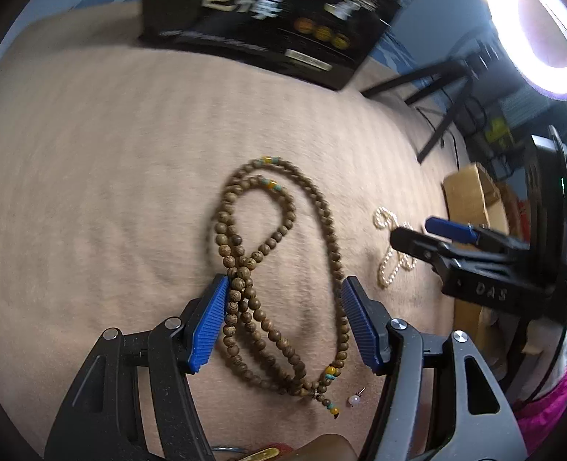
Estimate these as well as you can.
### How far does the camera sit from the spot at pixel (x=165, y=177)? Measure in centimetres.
approximately 12.2 centimetres

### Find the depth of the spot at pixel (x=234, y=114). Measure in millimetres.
approximately 153 millimetres

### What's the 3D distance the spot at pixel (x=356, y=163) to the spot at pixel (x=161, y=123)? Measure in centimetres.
approximately 16.6 centimetres

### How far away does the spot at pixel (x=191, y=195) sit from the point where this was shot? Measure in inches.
approximately 5.0 inches

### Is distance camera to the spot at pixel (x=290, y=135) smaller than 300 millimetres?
yes

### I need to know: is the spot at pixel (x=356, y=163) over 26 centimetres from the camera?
no

